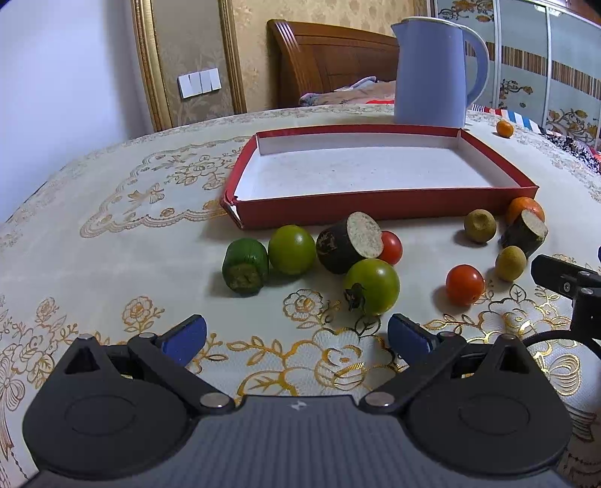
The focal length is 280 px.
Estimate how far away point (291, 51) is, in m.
1.051
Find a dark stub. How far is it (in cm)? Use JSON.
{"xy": [348, 243], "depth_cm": 16.9}
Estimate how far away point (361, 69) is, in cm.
144.9
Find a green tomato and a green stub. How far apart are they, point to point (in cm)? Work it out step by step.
Green tomato: at (291, 249), depth ≈ 18.5 cm
Green stub: at (245, 267), depth ≈ 17.8 cm
Offset in the image plane ≈ 3.2 cm
Depth offset = 18.5 - 17.8 = 0.7 cm
Distance = sqrt(offset in the image plane^2 + depth offset^2) = sqrt(3.2^2 + 0.7^2) = 3.3 cm
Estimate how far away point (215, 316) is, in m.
0.175
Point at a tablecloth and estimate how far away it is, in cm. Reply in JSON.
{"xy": [112, 262], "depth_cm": 22.7}
